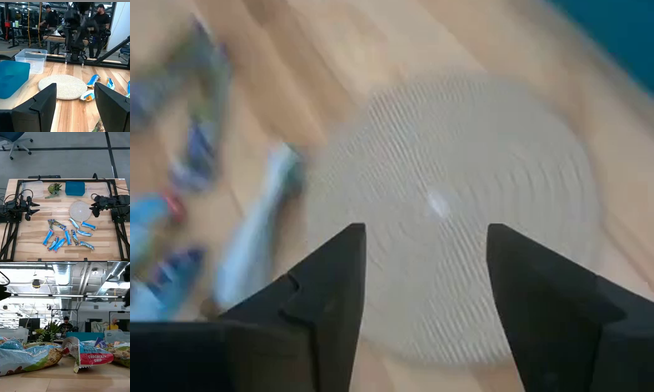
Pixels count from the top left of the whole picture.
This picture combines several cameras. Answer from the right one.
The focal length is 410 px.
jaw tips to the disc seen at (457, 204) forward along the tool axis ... 5.7 inches
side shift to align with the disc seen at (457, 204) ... 1.3 inches right
